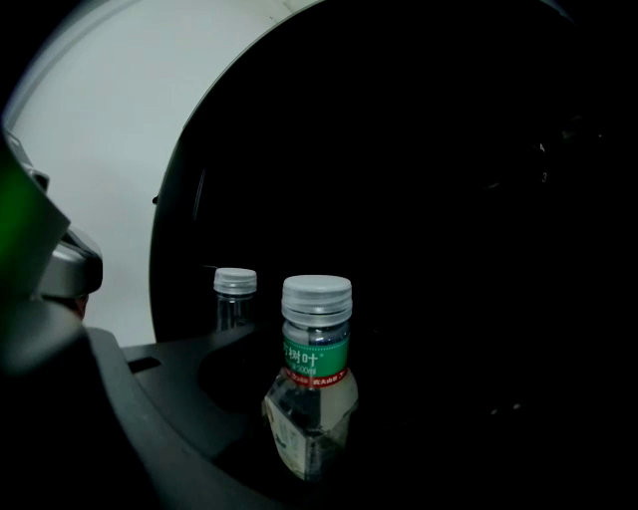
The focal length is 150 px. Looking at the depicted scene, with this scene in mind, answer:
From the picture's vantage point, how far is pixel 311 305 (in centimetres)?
7.6

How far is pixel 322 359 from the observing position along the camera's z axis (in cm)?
7.1

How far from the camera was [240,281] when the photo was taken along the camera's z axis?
0.415 feet

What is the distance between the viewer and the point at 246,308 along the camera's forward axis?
0.138 meters

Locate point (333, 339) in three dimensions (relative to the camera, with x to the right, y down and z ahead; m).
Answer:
(0.008, 0.048, 0.073)

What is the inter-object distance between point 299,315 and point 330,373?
39 millimetres

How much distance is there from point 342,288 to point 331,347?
0.107 feet

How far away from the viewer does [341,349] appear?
7.4 centimetres

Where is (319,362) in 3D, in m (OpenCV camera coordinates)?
(0.001, 0.061, 0.070)

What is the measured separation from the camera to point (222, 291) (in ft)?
0.405

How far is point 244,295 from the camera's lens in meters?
0.130

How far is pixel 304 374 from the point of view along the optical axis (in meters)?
0.070

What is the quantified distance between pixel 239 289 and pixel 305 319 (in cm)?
8.2
